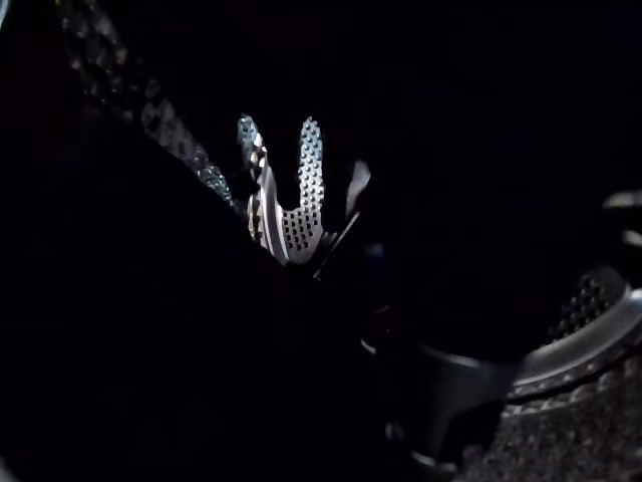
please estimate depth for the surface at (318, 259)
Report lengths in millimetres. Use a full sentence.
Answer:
From the lens, the surface at (318, 259) is about 84mm away.
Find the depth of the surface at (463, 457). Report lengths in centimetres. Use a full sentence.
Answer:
From where the picture was taken, the surface at (463, 457) is about 5.6cm away.
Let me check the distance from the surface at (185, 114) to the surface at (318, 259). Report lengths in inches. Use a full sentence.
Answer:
A string stretched from the surface at (185, 114) to the surface at (318, 259) would measure 1.8in.
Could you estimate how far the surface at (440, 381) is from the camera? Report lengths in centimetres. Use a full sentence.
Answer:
The camera is separated from the surface at (440, 381) by 5.1cm.
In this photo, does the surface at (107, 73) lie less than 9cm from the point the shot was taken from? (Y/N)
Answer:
Y
